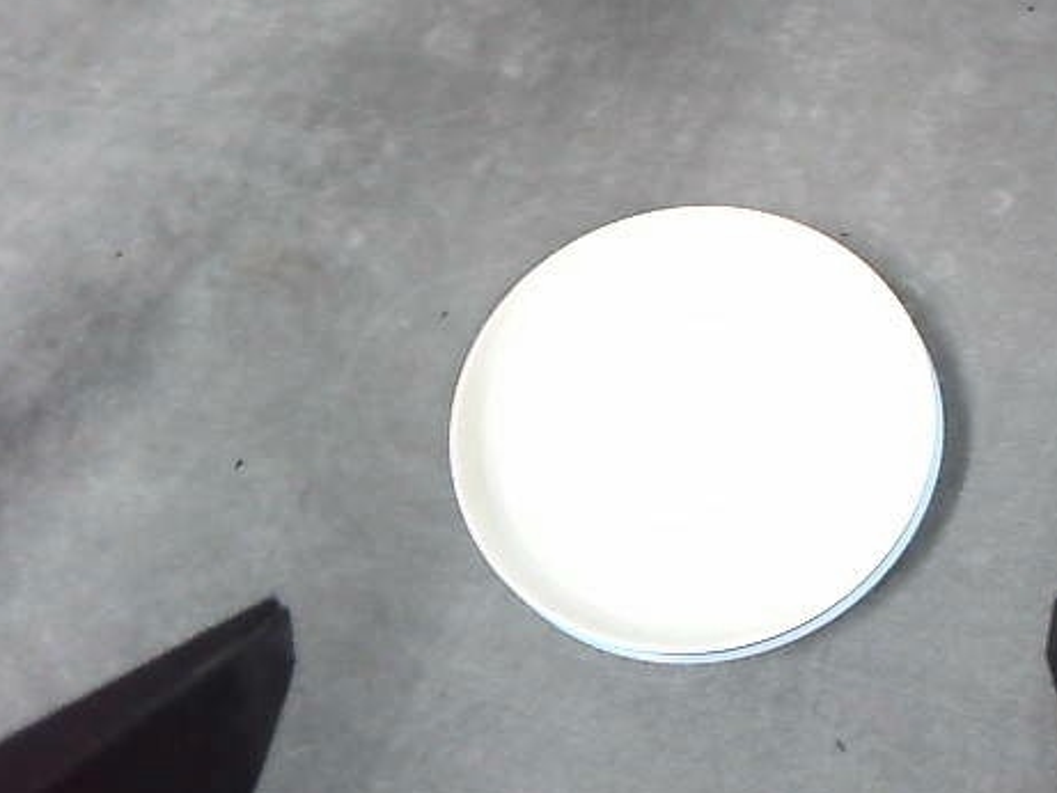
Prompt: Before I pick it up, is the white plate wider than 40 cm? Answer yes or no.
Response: No

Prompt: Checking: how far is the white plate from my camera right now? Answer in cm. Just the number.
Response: 45.4

